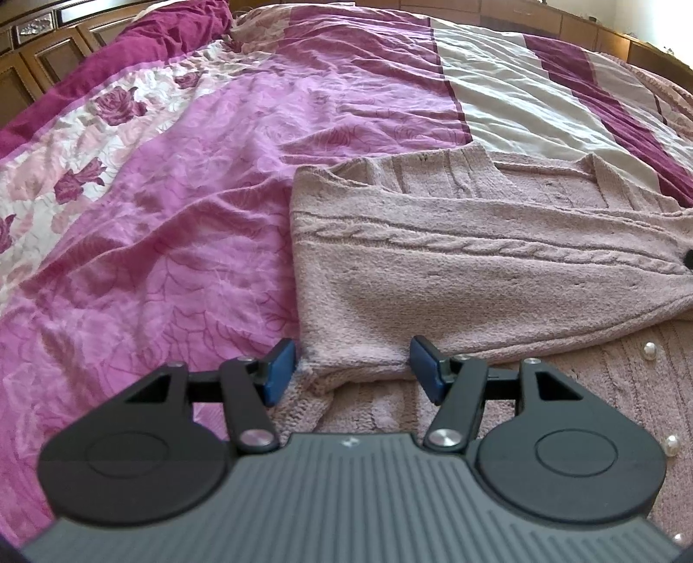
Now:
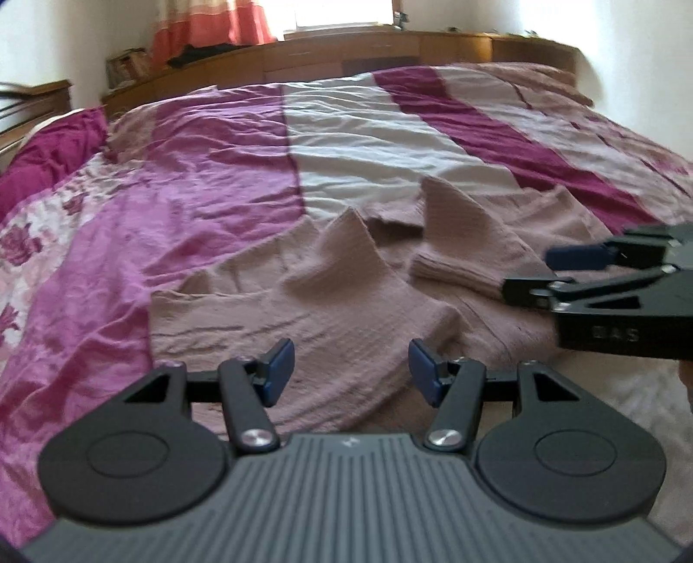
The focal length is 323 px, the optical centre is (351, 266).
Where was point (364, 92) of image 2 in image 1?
[514, 49]
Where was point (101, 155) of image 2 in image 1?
[221, 42]
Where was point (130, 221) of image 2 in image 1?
[261, 100]
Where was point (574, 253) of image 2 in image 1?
out of view
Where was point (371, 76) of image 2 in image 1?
[521, 37]
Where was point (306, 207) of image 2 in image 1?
[471, 134]
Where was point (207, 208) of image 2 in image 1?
[358, 106]
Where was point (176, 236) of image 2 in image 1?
[321, 124]
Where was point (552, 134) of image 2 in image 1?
[684, 156]
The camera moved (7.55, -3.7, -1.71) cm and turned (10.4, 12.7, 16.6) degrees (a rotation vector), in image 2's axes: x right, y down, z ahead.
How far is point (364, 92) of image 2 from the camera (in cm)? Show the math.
Match in image 1: (514, 49)
Lens distortion: too large to triangulate
Estimated depth ≈ 78.6 cm
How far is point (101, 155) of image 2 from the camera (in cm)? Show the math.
Match in image 1: (221, 42)
Lens distortion: too large to triangulate
Estimated depth ≈ 78.1 cm
